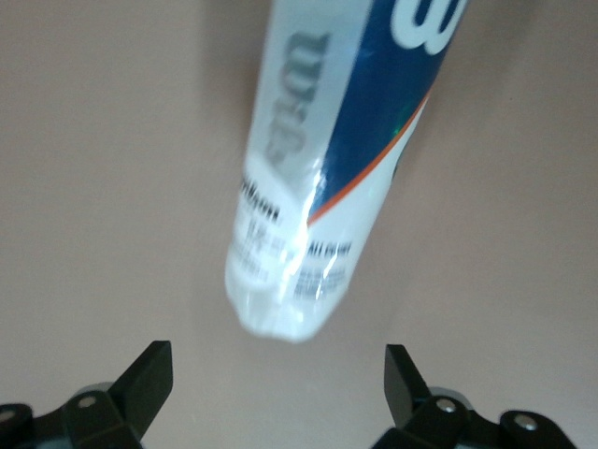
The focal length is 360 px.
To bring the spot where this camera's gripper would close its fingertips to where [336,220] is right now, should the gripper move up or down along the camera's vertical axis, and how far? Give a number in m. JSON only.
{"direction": "up", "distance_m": 0.066}

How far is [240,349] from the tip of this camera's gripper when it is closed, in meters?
0.169

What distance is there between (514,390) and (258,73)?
1.145 feet

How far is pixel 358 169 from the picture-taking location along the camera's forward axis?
14.9 centimetres

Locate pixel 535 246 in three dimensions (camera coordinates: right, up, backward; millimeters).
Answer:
(161, -12, -247)

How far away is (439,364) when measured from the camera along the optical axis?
317mm

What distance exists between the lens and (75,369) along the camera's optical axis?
0.351 m

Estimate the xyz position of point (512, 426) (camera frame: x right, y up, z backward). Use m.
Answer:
(0.056, -0.053, -0.096)

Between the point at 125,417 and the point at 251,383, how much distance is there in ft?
0.821

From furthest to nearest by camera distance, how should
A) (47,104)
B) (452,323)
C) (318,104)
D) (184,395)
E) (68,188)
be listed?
(184,395)
(452,323)
(68,188)
(47,104)
(318,104)

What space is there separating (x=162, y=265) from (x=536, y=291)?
0.282 m

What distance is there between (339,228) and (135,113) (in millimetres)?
142

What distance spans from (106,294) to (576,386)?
0.417m

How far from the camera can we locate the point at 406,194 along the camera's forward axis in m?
0.231

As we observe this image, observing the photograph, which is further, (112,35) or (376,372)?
(376,372)

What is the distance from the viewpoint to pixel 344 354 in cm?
31.8

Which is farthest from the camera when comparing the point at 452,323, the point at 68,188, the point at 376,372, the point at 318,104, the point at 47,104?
the point at 376,372

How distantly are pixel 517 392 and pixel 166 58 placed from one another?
0.392m

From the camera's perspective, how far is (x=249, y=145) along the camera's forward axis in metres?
0.166

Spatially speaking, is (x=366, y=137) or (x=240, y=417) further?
(x=240, y=417)

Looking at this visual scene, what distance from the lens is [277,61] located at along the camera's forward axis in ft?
0.462

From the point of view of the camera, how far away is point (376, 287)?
27.4cm

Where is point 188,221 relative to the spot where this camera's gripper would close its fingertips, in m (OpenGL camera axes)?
(-0.068, 0.067, -0.087)

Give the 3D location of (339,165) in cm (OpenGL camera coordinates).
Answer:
(1.5, 2.6, -14.6)

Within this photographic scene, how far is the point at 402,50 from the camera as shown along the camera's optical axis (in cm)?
12.6

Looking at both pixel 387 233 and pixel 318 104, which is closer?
pixel 318 104

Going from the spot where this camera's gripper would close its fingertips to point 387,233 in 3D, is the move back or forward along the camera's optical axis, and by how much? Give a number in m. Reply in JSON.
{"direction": "forward", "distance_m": 0.084}
